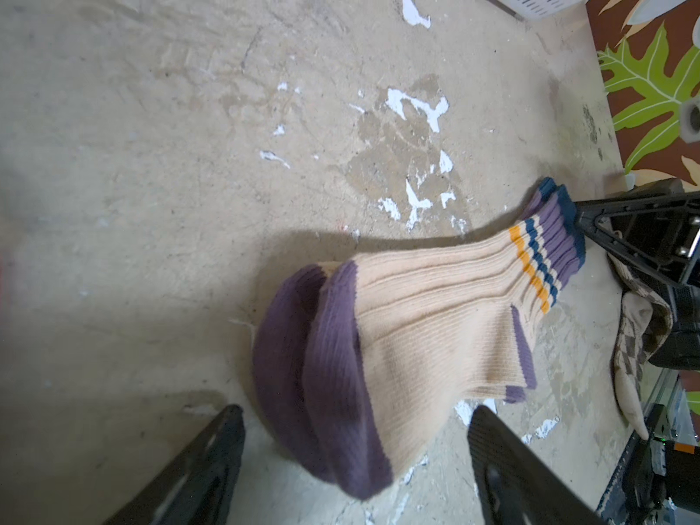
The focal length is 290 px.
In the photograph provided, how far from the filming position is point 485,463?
8.4 cm

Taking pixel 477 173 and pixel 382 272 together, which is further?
pixel 477 173

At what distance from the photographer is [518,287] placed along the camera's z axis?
19.9 cm

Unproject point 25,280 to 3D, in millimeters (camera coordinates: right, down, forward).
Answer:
(-82, 4, 77)

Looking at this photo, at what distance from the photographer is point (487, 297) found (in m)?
0.174

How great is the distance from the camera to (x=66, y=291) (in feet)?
0.267

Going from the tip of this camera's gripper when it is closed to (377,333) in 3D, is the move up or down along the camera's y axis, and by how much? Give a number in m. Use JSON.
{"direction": "up", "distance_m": 0.021}

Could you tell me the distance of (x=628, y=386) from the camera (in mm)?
306

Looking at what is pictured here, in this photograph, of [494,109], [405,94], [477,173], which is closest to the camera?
[405,94]

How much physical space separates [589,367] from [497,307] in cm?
19.6

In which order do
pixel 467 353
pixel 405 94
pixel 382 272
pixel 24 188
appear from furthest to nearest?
pixel 405 94
pixel 467 353
pixel 382 272
pixel 24 188

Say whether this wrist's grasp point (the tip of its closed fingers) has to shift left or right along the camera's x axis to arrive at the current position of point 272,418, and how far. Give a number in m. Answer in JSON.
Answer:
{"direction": "left", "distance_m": 0.030}

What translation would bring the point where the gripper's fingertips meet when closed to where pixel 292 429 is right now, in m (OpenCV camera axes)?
(-0.023, 0.004, 0.006)

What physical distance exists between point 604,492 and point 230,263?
0.378 m

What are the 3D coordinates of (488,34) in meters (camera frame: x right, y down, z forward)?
(0.125, -0.192, 0.257)

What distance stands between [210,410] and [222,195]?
0.223 feet

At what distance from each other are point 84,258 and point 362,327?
9.1 cm

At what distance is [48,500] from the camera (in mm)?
75

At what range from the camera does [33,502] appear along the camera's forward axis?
0.074 meters

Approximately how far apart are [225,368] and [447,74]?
22.2 centimetres

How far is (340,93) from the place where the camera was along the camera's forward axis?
0.147m

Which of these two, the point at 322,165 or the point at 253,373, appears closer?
the point at 253,373

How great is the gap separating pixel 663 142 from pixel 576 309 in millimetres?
480

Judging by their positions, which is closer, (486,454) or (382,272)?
(486,454)

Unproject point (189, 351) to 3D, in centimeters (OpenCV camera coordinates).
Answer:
(-5.1, 2.6, 9.5)

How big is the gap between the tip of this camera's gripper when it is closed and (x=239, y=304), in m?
0.056

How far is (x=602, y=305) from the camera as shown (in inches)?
13.06
